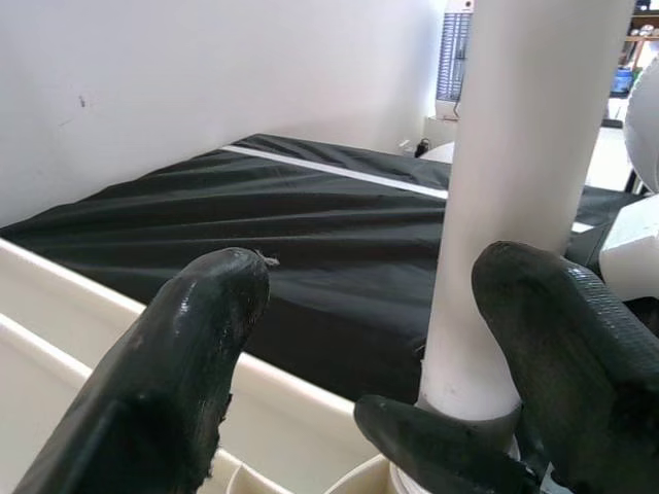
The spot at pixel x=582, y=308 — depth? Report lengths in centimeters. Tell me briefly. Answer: Looks like 6.6 cm.
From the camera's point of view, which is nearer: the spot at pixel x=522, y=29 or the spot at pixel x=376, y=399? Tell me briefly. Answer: The spot at pixel x=522, y=29 is nearer.
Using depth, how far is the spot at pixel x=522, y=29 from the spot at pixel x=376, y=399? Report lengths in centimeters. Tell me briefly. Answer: It comes to 9.8 cm.
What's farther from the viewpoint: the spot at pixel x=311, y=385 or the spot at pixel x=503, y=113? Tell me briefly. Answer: The spot at pixel x=311, y=385 is further away.
